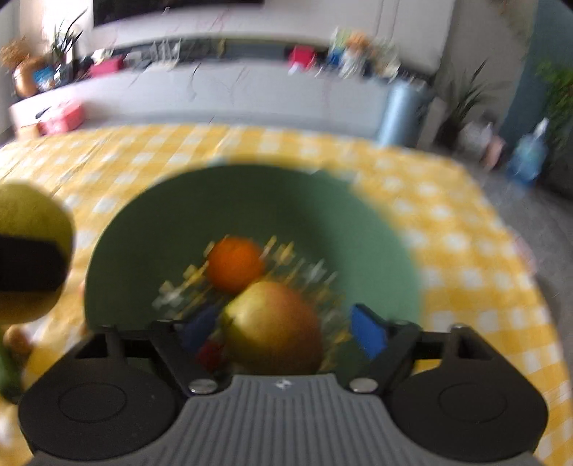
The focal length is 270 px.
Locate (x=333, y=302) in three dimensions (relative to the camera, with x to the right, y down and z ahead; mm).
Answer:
(38, 56, 213)

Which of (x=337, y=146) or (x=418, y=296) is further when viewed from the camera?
(x=337, y=146)

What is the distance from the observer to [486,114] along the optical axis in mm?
1550

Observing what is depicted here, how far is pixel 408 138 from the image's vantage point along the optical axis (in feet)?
4.269

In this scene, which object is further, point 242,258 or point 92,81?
point 92,81

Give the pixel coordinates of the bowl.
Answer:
(252, 201)

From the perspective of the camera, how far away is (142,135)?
0.396 metres

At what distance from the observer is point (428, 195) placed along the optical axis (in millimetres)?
349

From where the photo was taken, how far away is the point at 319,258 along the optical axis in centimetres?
23.1

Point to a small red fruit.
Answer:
(212, 352)

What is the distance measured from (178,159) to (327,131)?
1.234m

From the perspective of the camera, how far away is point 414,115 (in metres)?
1.205

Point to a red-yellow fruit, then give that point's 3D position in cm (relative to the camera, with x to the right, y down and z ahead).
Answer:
(274, 325), at (-0.5, 3.8, 10.7)

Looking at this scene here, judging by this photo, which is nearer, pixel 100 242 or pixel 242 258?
pixel 100 242

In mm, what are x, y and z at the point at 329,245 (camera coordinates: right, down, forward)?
(35, 10, 222)

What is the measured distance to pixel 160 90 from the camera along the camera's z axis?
1352 mm

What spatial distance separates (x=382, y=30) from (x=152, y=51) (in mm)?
1489

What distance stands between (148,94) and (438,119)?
5.871ft

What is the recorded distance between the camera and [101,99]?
134.4 centimetres

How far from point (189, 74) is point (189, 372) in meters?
1.652
